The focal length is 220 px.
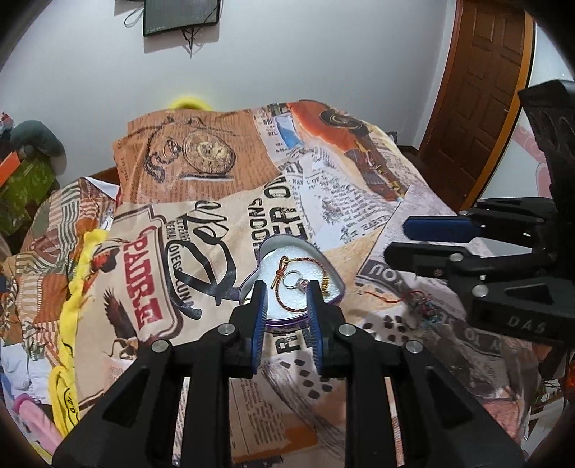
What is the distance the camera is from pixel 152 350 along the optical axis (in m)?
0.061

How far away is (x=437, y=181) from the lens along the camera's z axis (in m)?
1.690

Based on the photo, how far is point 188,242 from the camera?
0.255 m

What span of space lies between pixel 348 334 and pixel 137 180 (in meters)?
0.460

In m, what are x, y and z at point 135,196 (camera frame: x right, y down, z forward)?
(-0.303, -0.070, 0.359)

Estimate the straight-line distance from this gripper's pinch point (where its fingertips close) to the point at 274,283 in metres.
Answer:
0.090

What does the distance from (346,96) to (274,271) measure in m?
1.584

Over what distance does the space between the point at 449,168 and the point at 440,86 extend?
2.624ft

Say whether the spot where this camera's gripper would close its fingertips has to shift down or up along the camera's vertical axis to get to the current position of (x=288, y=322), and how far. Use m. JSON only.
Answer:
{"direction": "down", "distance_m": 0.046}

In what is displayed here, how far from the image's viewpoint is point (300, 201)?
0.335 m

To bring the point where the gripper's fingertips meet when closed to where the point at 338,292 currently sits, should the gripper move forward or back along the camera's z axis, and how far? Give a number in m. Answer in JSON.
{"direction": "forward", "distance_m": 0.070}

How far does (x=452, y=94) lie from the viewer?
1.258 m

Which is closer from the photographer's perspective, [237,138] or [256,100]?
[237,138]

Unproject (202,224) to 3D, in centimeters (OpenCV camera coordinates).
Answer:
(-12.4, -1.0, 30.5)

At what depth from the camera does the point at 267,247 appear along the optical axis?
239 mm

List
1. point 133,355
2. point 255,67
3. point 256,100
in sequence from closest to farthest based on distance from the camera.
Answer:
point 133,355 → point 255,67 → point 256,100

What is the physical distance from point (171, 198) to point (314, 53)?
1.296m

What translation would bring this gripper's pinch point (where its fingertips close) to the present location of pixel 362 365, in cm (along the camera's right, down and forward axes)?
(2.4, 0.8, -7.1)

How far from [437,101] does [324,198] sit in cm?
209.5

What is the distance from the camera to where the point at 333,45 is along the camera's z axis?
3.341 feet

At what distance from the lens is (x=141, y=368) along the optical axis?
52mm

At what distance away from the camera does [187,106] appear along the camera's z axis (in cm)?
103.3

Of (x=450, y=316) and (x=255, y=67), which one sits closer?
(x=450, y=316)

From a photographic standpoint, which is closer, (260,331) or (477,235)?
(260,331)

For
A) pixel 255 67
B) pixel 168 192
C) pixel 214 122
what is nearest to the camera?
pixel 168 192

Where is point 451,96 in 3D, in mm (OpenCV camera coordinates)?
(1460, -1206, 1278)
